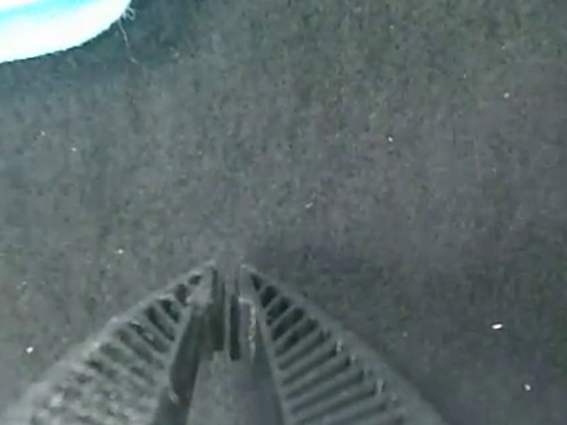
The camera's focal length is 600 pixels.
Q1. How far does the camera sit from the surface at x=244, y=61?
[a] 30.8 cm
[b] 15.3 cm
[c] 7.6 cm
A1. b

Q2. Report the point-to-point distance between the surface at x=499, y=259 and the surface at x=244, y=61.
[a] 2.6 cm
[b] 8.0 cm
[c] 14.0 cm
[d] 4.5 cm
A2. b

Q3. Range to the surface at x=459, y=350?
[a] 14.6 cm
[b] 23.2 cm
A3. a

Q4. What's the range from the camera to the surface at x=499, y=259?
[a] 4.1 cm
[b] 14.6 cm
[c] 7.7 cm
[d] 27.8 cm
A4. b

